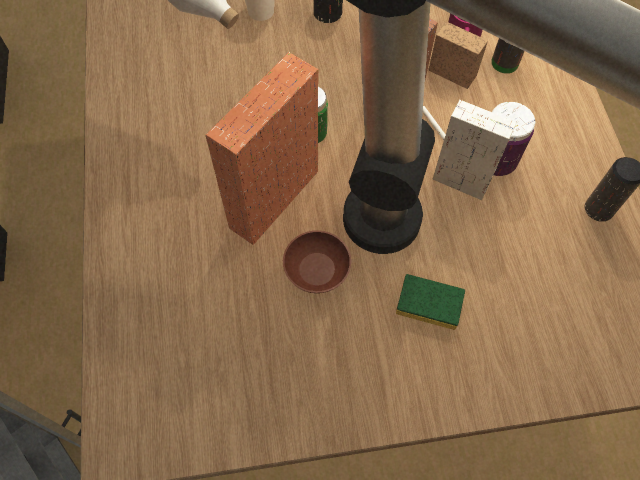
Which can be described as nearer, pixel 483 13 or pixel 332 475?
pixel 483 13

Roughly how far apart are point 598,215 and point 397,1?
675 mm

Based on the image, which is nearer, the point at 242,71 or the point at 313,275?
the point at 313,275

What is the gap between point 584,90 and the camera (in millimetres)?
1311

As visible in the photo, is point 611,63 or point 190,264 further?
point 190,264

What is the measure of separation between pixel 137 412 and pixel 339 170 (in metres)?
0.549

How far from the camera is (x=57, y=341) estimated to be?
196.5 cm

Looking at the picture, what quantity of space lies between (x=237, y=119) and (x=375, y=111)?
0.663 ft

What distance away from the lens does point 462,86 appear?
131.1 centimetres

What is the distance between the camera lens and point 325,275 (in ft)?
3.681

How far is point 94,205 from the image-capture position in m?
1.186

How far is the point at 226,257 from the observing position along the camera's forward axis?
3.743 feet

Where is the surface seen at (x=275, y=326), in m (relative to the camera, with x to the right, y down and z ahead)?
(-0.073, 0.143, 1.084)

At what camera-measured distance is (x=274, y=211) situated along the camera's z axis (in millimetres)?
1146

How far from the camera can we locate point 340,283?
107.9cm

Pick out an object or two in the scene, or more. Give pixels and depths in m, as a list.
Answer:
- box (457,55): 1.253 m

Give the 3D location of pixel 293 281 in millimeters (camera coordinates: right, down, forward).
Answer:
(-44, 69, 1091)

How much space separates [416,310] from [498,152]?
11.36 inches
